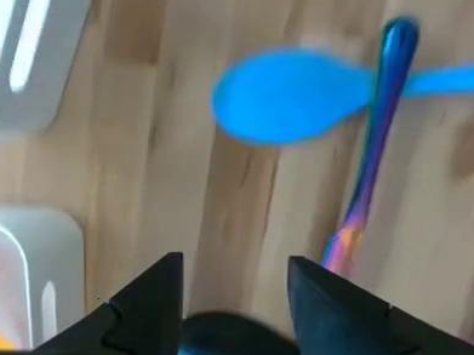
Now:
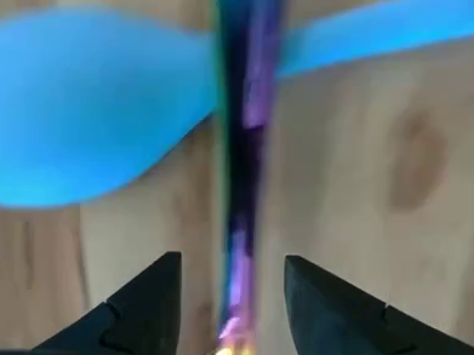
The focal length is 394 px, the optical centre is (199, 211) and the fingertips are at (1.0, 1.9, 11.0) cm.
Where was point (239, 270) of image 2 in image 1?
[362, 195]
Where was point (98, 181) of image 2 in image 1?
[290, 133]
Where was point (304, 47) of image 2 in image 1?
[418, 83]
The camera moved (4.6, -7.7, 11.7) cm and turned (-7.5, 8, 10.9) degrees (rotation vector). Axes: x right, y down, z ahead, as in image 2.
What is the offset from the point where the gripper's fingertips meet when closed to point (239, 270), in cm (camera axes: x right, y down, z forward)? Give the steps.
In image 1: (362, 195)
Lens distortion: small
Without the rotation = (362, 195) rotated by (7.5, -8, -10.9) degrees = (293, 120)
Parallax in y = 120 - 270 = -150 px
Pixels from centre = 120 - 211 = -91 px
Depth = (focal length × move down - pixels from centre × move ahead) / parallax = (394 × (-7.7) - (-91) × 11.7) / (-150) = (-3033.8 - (-1064.7)) / (-150) = -1969.1 / (-150) = 13.1 cm
Right of the camera = (x - centre x) × depth / focal length = (239 - 199) × 13.1 / 394 = 1.3 cm
Down from the camera = (y - centre y) × depth / focal length = (270 - 211) × 13.1 / 394 = 2.0 cm
From the fingertips = (right, down, depth) - fingertips = (1.3, 2.0, 13.1) - (1.0, 1.9, 11.0) = (0.3, 0.1, 2.1) cm
Between the fingers? no
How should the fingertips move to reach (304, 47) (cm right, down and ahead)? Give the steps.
In image 1: (418, 83)
Lens distortion: small
Without the rotation = (418, 83) rotated by (7.5, -8, -10.9) degrees = (329, -1)
Parallax in y = -1 - 47 = -48 px
Pixels from centre = -1 - 211 = -212 px
Depth = (focal length × move down - pixels from centre × move ahead) / parallax = (394 × (-7.7) - (-212) × 11.7) / (-48) = (-3033.8 - (-2480.4)) / (-48) = -553.4 / (-48) = 11.5 cm
Right of the camera = (x - centre x) × depth / focal length = (304 - 199) × 11.5 / 394 = 3.1 cm
Down from the camera = (y - centre y) × depth / focal length = (47 - 211) × 11.5 / 394 = -4.8 cm
From the fingertips = (right, down, depth) - fingertips = (3.1, -4.8, 11.5) - (1.0, 1.9, 11.0) = (2.1, -6.7, 0.5) cm
Between the fingers? no
